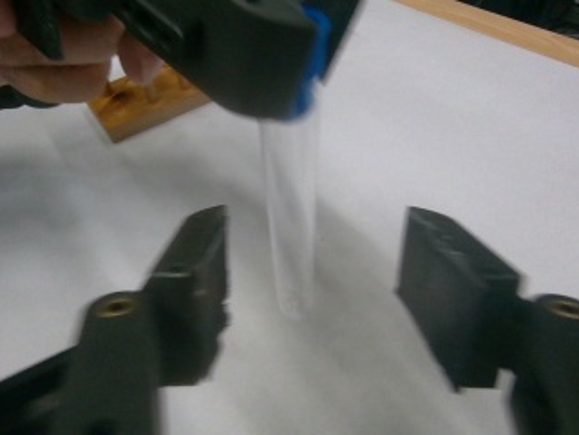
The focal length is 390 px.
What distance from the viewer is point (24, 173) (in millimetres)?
295

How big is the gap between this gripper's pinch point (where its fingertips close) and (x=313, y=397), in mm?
106

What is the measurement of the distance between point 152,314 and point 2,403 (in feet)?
0.085

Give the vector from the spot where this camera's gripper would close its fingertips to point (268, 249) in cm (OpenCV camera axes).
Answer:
(-1.8, 1.3, 12.7)

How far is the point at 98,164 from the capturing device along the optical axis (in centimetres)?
29.8

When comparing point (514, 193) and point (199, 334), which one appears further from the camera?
point (514, 193)

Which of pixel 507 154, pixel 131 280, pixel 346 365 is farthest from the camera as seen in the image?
pixel 507 154

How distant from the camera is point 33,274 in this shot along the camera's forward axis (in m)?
0.233

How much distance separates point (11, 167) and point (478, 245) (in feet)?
1.114

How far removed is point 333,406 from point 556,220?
181 millimetres

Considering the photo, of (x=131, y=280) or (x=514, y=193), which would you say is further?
(x=514, y=193)

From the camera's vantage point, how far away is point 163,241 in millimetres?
246

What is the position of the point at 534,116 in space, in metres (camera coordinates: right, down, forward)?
(0.194, -0.080, 0.316)

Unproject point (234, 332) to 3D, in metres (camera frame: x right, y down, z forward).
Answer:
(-0.029, 0.060, 0.206)

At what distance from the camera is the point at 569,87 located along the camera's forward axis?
34.0 centimetres

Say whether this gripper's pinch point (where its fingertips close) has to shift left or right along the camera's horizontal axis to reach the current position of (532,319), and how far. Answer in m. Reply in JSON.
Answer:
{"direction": "right", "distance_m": 0.036}

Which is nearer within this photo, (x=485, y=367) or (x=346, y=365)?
(x=485, y=367)

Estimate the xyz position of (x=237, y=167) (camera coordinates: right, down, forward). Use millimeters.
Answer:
(-38, -37, 289)

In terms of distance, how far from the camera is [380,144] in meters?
0.301

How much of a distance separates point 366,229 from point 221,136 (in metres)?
0.141

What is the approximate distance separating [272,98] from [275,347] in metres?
0.157

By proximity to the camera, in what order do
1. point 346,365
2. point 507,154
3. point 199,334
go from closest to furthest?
point 199,334
point 346,365
point 507,154

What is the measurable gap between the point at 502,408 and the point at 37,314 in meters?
0.242

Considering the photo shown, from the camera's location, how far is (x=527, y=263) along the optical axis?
228 mm

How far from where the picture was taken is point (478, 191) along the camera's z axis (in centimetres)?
26.6

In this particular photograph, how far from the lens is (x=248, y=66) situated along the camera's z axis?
67 millimetres

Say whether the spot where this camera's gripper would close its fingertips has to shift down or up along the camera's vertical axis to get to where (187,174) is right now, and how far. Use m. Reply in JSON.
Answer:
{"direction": "up", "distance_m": 0.038}
